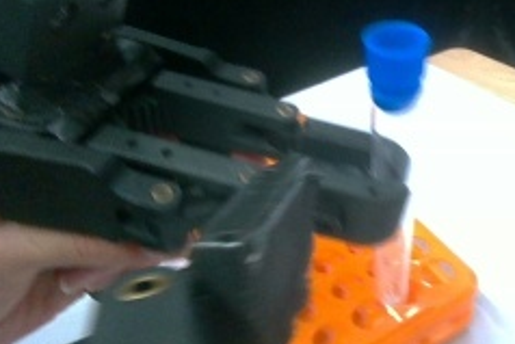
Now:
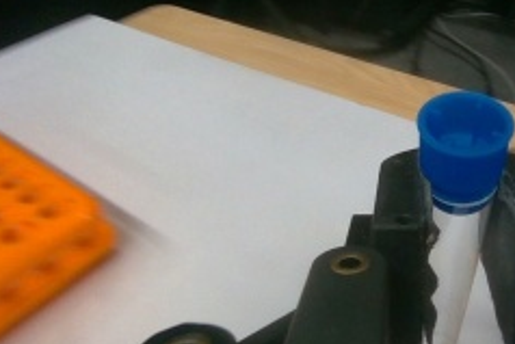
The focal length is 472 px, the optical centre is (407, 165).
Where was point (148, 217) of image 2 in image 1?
[492, 290]
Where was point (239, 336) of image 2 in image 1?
out of view
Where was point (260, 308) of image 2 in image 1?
out of view
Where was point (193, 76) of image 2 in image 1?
[512, 131]
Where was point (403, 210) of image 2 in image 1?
on the gripper
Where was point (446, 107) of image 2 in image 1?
moved
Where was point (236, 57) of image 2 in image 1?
out of view
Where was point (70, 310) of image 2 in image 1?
out of view
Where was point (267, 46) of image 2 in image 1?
out of view
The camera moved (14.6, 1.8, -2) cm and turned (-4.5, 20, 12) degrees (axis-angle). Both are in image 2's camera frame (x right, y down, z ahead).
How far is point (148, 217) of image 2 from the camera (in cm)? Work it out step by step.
Same point in image 1: (492, 290)
Lens distortion: small
Without the rotation = (492, 290) rotated by (4.5, -20, -12) degrees = (346, 247)
Disparity in x = 346 − 148 = 198 px
Pixels from centre = 346 − 407 = -61 px
Depth = (focal length × move right − pixels from centre × move ahead) / disparity = (472 × 14.6 − (-61) × (-2)) / 198 = (6891.2 − 122) / 198 = 6769.2 / 198 = 34.2 cm
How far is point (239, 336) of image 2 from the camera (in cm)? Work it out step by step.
Same point in image 1: out of view, so can't triangulate
Depth by eye ≈ 26.8 cm
